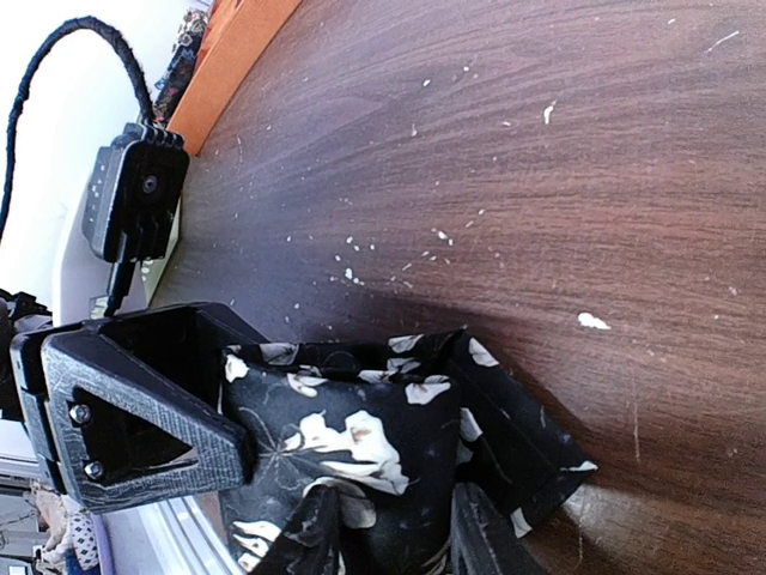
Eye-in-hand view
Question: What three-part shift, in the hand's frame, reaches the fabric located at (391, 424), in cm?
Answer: left by 0.1; up by 2.7; forward by 0.1

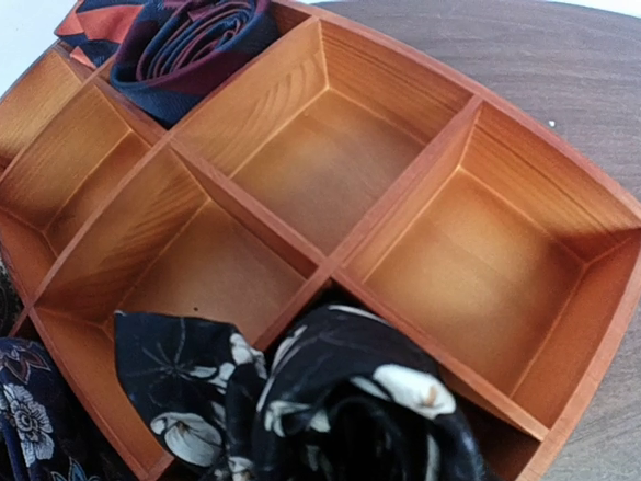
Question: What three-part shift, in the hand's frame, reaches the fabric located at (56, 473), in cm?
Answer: left by 9.1; down by 0.2; back by 2.0

